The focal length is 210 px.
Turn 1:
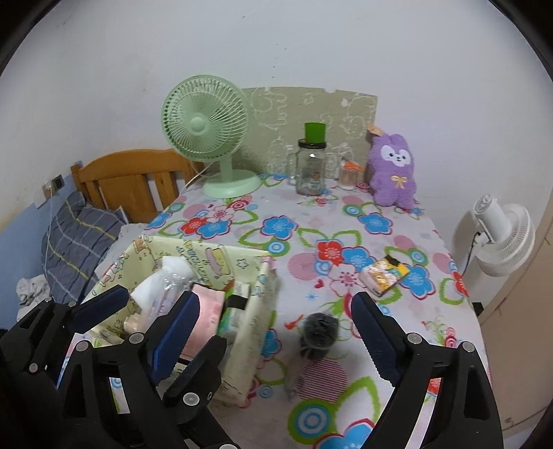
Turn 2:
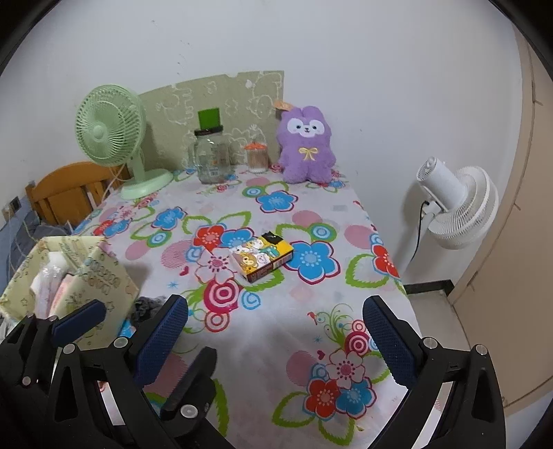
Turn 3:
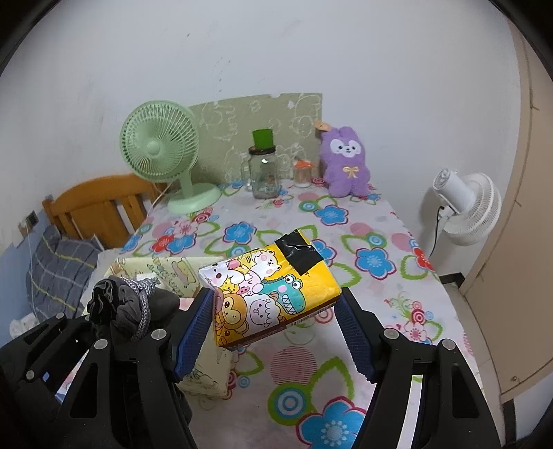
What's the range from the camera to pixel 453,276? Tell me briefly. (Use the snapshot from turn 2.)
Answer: Pixel 453,276 lies at roughly 37.2 inches from the camera.
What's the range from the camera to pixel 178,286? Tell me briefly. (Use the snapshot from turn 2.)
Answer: Pixel 178,286 is at a depth of 10.1 inches.
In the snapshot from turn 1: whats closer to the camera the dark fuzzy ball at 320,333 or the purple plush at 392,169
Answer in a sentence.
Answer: Of the dark fuzzy ball at 320,333 and the purple plush at 392,169, the shallower in depth is the dark fuzzy ball.
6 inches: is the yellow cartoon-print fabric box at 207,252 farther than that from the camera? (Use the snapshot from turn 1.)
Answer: yes
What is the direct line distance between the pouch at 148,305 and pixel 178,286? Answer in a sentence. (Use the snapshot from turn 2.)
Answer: The segment joining the pouch at 148,305 and pixel 178,286 has a length of 3.4 inches.
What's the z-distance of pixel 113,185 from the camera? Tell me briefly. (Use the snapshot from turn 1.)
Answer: The distance between the lens and pixel 113,185 is 31.7 inches.
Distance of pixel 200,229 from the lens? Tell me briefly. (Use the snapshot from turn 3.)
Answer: Measured from the camera, pixel 200,229 is 19.4 inches away.
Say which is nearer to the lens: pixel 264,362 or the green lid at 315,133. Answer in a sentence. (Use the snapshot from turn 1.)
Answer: In the comparison between pixel 264,362 and the green lid at 315,133, the closer to the camera is pixel 264,362.
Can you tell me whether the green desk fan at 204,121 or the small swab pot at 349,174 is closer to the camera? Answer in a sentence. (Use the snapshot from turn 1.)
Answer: The nearer to the camera, of the green desk fan at 204,121 and the small swab pot at 349,174, is the green desk fan.
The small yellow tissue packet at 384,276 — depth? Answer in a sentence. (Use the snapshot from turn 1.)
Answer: From where the picture was taken, the small yellow tissue packet at 384,276 is about 11.5 inches away.
